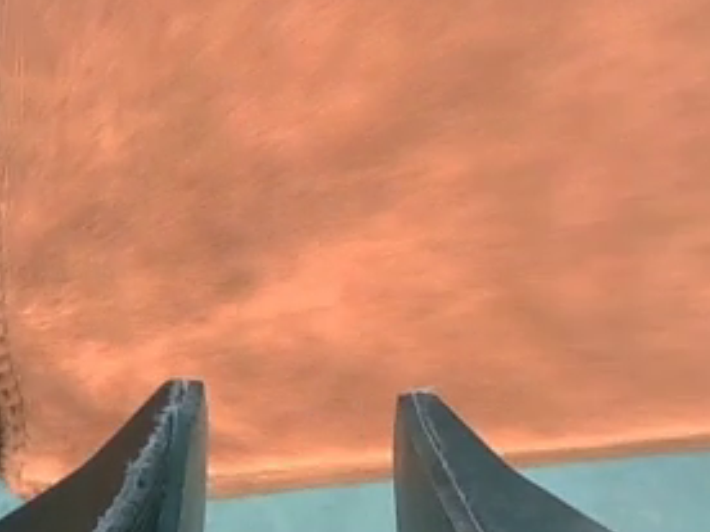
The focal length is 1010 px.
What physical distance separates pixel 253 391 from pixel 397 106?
8.3cm

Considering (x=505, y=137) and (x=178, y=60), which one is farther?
(x=505, y=137)

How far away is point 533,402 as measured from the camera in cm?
28.6

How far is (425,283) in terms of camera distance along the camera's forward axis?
0.272 m

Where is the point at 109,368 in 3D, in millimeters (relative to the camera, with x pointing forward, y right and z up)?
(249, -61, -26)

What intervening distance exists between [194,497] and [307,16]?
149 millimetres

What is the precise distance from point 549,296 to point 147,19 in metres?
0.132

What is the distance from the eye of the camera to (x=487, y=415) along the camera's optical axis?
283 mm

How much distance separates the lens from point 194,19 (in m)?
0.240

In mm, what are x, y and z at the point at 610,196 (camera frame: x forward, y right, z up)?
(287, 72, 19)

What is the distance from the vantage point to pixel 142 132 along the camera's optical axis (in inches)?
9.48

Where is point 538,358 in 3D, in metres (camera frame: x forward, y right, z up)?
(0.286, 0.051, -0.026)

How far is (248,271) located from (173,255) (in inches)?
0.77

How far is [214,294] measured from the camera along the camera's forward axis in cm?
25.5

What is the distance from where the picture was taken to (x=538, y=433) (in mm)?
288

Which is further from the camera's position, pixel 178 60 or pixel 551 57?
pixel 551 57

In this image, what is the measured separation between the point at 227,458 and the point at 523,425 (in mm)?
84

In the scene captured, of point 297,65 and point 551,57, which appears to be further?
point 551,57

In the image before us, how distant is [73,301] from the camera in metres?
0.243

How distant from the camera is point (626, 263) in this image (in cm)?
29.2

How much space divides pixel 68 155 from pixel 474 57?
0.352 ft
